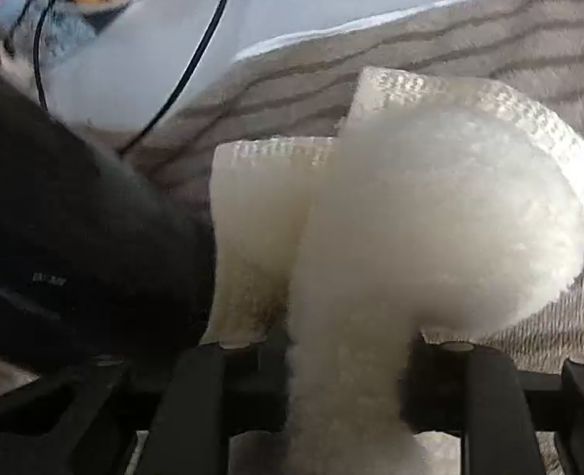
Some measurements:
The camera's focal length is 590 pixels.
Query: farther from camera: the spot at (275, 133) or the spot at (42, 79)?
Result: the spot at (42, 79)
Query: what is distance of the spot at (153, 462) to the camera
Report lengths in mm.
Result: 64 millimetres
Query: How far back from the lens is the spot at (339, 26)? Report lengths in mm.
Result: 272 millimetres
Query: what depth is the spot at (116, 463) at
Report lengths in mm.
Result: 80 millimetres
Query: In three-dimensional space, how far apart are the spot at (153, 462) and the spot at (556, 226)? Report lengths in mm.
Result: 84 millimetres
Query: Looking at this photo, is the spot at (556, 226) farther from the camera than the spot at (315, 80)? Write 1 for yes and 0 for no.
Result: 0
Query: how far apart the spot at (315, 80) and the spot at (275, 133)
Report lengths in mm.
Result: 30 millimetres
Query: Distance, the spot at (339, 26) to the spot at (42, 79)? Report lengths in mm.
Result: 301 millimetres
